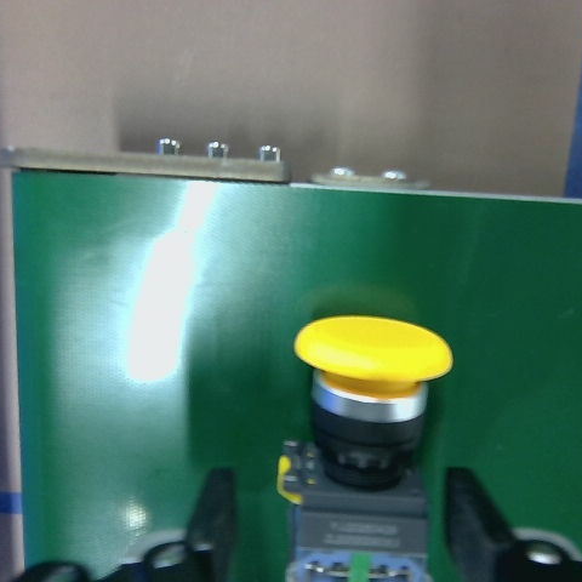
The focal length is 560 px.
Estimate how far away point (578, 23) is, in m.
0.21
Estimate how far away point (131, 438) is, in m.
0.17
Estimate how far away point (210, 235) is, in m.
0.16
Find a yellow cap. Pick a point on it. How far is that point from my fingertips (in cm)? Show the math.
Where the fingertips would meet: at (347, 494), depth: about 16.0 cm
Yellow cap: at (377, 357), depth: about 14.9 cm
Ahead = object depth - fingertip depth = 14.9 - 16.0 = -1.1 cm
Right of the fingertips: about 0.7 cm
Down from the fingertips: about -4.1 cm
Distance = sqrt(ahead^2 + right^2 + down^2) = sqrt((-1.1)^2 + 0.7^2 + (-4.1)^2) = 4.3 cm
